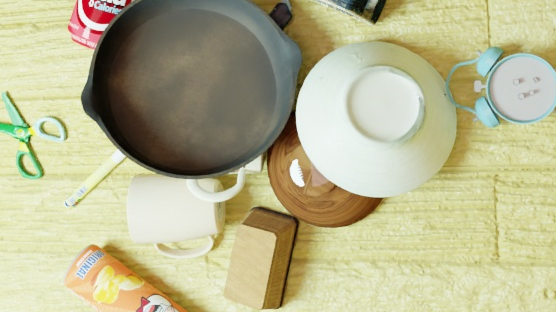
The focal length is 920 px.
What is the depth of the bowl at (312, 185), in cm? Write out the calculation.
Endpoints: (277, 138), (362, 219)
True size ≈ 13.3 cm
Apparent size = √((362 - 277)² + (219 - 138)²) = 117 px
Distance from the camera = focal length × true size / apparent size = 920 × 13.3 / 117 = 104.6 cm
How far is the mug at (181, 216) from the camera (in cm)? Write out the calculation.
Endpoints: (127, 216), (224, 216)
True size ≈ 11.7 cm
Apparent size = 224 - 127 = 97 px
Distance from the camera = focal length × true size / apparent size = 920 × 11.7 / 97 = 111.0 cm
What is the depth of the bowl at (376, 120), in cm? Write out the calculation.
Endpoints: (294, 120), (457, 120)
True size ≈ 17.4 cm
Apparent size = 457 - 294 = 163 px
Distance from the camera = focal length × true size / apparent size = 920 × 17.4 / 163 = 98.2 cm
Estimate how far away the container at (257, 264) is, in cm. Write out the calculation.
Endpoints: (271, 209), (250, 307)
True size ≈ 11.6 cm
Apparent size = √((271 - 250)² + (307 - 209)²) = 100 px
Distance from the camera = focal length × true size / apparent size = 920 × 11.6 / 100 = 106.7 cm
